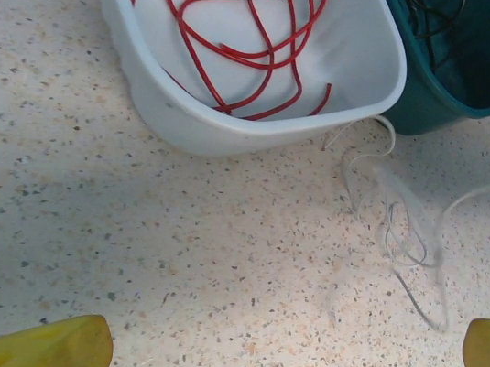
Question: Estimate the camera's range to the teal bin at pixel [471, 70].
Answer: 34.1 centimetres from the camera.

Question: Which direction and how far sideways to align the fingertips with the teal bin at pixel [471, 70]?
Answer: From here, 17.7 centimetres right.

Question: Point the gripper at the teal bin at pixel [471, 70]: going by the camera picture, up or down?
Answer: Up, in its own frame.

